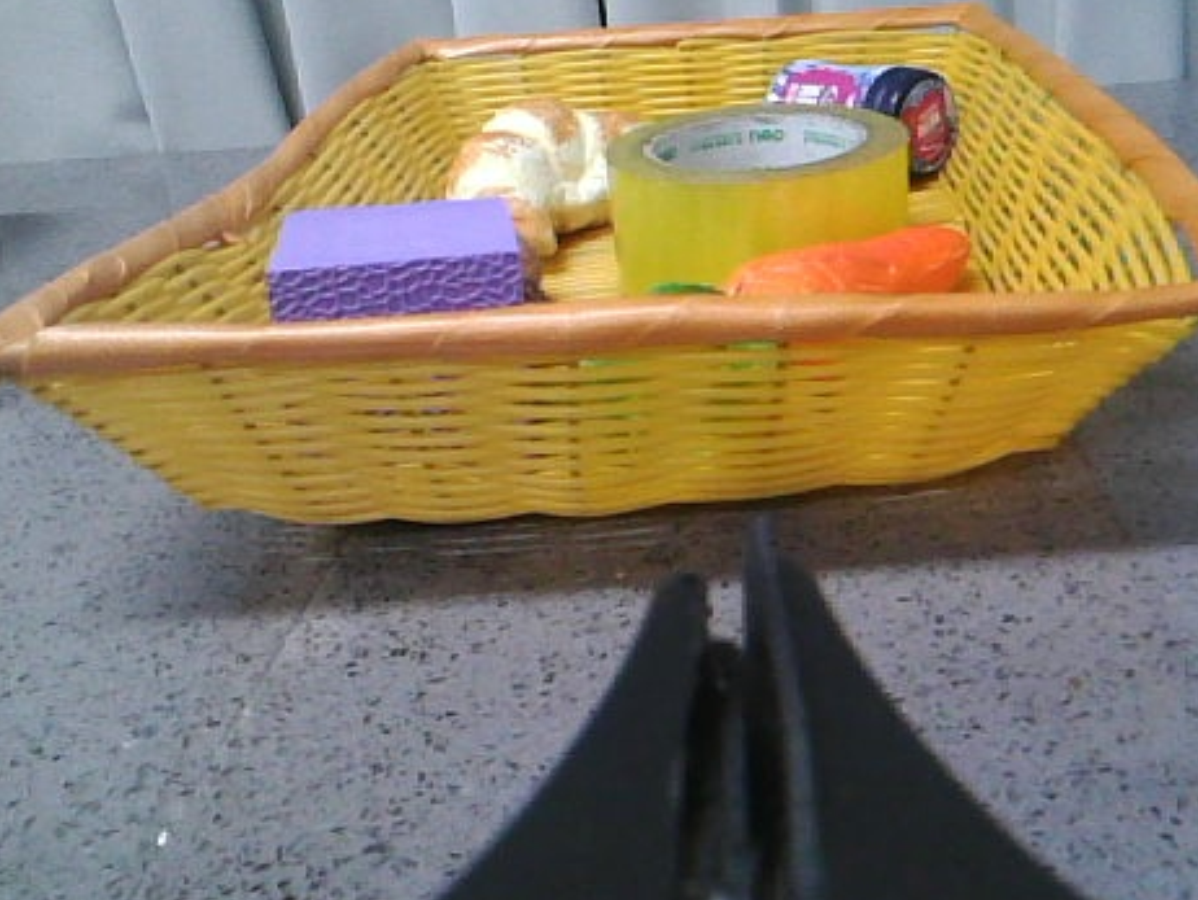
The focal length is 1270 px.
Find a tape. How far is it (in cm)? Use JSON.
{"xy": [761, 195], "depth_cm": 41.6}
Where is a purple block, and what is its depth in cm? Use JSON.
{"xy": [398, 260], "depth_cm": 30.9}
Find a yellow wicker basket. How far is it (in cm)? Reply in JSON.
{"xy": [621, 403], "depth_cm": 28.0}
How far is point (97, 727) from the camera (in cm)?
27.5
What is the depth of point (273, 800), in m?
0.250
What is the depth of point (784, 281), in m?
0.349
